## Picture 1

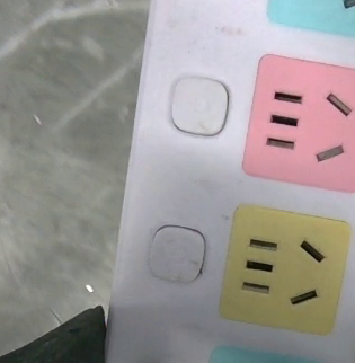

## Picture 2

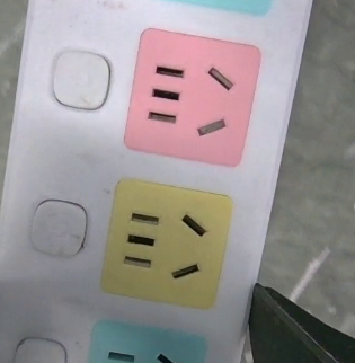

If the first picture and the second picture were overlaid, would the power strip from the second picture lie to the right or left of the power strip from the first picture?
left
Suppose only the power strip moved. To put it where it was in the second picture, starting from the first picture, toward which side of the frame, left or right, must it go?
left
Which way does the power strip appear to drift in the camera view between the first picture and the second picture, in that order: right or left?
left
